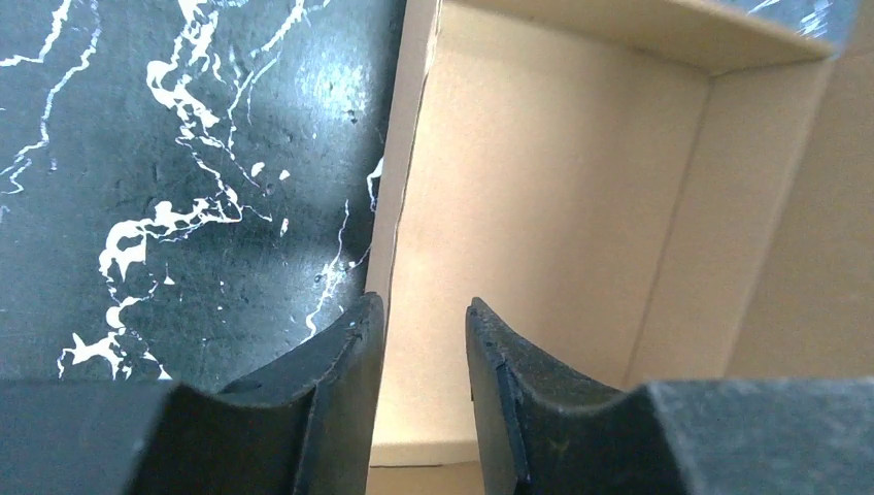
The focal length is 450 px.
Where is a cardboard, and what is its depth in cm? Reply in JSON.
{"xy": [605, 121], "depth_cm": 23.8}
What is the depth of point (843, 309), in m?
0.180
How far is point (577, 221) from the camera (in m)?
0.249
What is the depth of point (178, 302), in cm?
20.4
